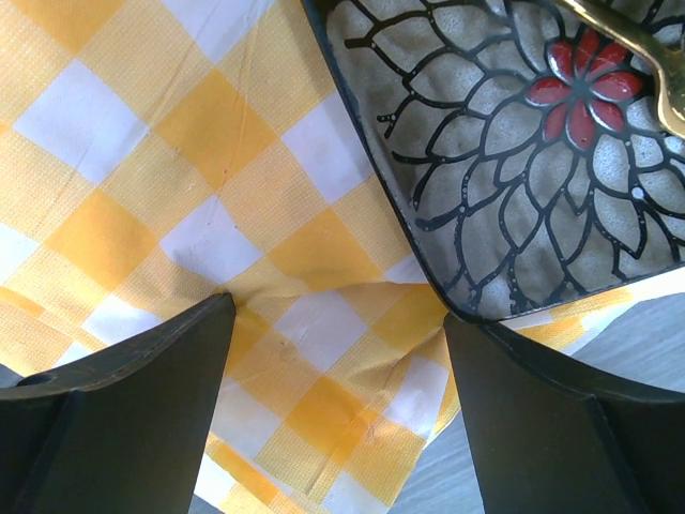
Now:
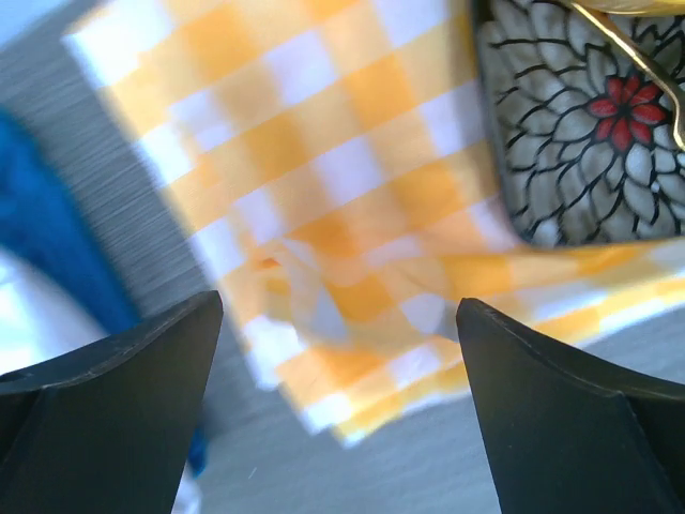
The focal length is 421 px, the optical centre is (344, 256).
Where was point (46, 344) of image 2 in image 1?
out of view
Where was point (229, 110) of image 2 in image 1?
out of view
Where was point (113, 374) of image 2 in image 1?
on the gripper
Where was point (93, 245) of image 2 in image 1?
out of view
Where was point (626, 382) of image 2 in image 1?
on the gripper
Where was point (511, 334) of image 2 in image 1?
on the gripper
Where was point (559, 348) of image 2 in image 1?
on the gripper
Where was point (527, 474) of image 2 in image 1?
on the gripper
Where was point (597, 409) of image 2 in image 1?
on the gripper
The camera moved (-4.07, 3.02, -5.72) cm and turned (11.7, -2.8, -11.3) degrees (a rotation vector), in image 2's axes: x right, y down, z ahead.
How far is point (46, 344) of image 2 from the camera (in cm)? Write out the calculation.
Match in image 1: out of view, so can't triangulate
Depth ≈ 18.6 cm
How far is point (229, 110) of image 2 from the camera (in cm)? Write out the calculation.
Match in image 1: out of view, so can't triangulate
Depth ≈ 18.3 cm
